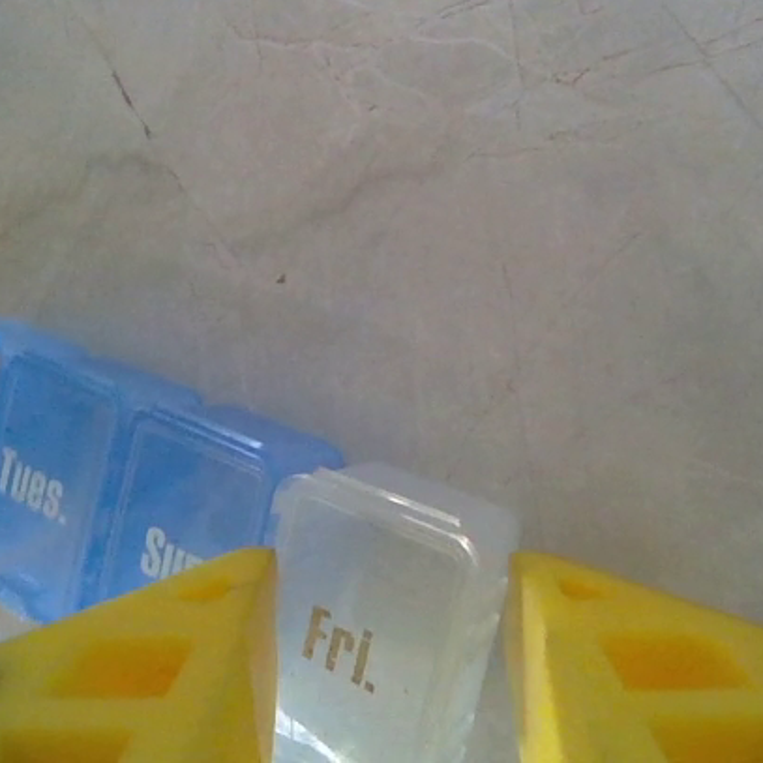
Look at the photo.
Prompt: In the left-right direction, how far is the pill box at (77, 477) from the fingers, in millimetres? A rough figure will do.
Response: 53 millimetres left

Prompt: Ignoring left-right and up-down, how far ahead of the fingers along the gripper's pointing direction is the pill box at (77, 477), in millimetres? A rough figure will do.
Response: 31 millimetres

